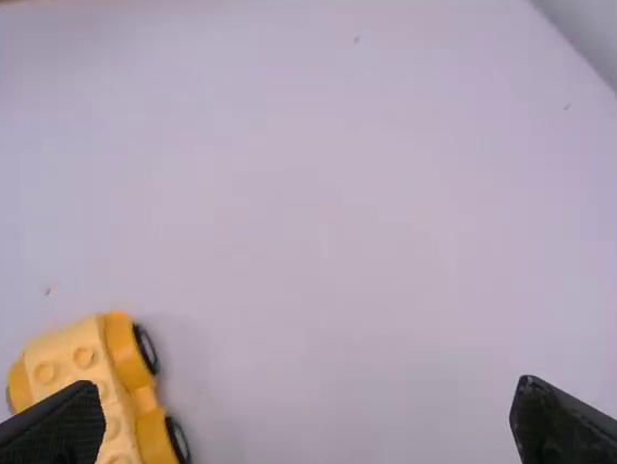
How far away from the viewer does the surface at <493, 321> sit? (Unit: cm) 24.8cm
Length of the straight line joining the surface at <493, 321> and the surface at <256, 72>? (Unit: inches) 9.3in
